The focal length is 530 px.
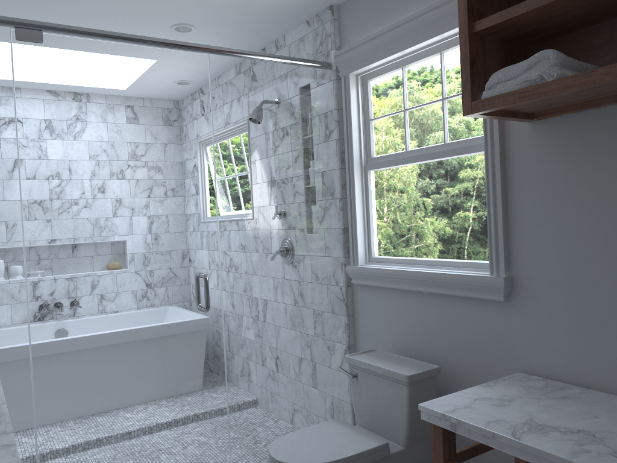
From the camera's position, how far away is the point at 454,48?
92.6 inches

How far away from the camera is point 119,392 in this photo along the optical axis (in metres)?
5.02

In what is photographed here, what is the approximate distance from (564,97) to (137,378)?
4624 millimetres

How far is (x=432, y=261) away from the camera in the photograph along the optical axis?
248cm

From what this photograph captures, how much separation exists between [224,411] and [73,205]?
2.99 m

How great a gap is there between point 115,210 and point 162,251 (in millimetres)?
746

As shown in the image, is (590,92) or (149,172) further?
(149,172)

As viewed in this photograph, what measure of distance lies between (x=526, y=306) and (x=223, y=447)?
3461 mm

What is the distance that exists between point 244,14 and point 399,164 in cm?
124

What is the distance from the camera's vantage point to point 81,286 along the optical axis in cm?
589

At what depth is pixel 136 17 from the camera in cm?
293

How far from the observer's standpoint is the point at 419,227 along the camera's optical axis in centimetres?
1437

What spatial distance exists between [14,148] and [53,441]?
3.54 meters

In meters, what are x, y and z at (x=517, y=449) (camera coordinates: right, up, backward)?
(0.57, -0.59, -1.46)

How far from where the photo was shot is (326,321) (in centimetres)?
549

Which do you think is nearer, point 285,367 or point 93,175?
point 285,367

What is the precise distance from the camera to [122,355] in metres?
5.12

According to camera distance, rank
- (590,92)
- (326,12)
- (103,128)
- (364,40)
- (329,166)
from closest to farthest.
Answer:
1. (590,92)
2. (364,40)
3. (326,12)
4. (329,166)
5. (103,128)

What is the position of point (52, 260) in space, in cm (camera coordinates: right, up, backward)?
(-286, -32, -597)

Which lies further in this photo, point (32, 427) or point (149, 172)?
point (149, 172)

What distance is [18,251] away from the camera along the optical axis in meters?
5.88

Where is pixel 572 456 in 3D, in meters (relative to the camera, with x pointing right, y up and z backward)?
(0.66, -0.56, -1.34)

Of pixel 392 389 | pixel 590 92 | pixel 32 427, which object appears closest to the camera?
pixel 590 92
